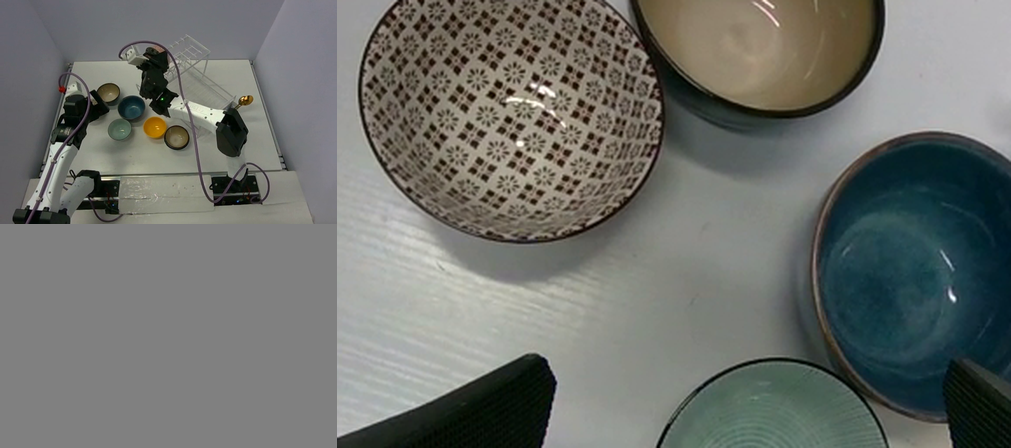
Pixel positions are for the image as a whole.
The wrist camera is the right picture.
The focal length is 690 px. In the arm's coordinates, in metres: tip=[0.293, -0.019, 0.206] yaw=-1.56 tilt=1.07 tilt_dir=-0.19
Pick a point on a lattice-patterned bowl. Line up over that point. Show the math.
Lattice-patterned bowl: at (510, 102)
Spot straight below the gripper: (622, 381)
Offset right in the image ≈ -0.060 m
Offset up in the image ≈ 0.129 m
Image right, in the arm's axes = (cos(yaw), sin(yaw)) = (cos(-1.56), sin(-1.56)) = (0.011, -1.000)
Image up, in the arm's axes = (-sin(yaw), cos(yaw)) = (1.000, 0.011)
Move = offset right * image right + offset up * image up = -0.060 * (0.011, -1.000) + 0.129 * (1.000, 0.011) = (0.128, 0.061) m
New position = tip + move = (0.293, -0.019) + (0.128, 0.061) = (0.421, 0.042) m
Length of the move = sqrt(0.128^2 + 0.061^2) = 0.142 m
Already lined up (within 0.02 m)? 0.142 >= 0.02, so no
